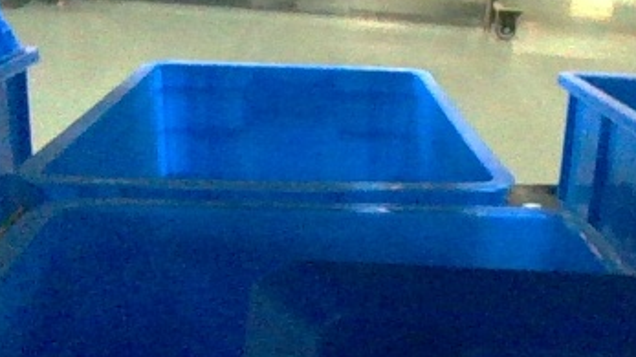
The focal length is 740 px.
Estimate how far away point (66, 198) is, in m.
0.452
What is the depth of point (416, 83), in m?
0.854
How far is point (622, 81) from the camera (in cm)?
91.4
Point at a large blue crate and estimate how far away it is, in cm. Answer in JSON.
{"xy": [193, 130], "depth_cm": 85.7}
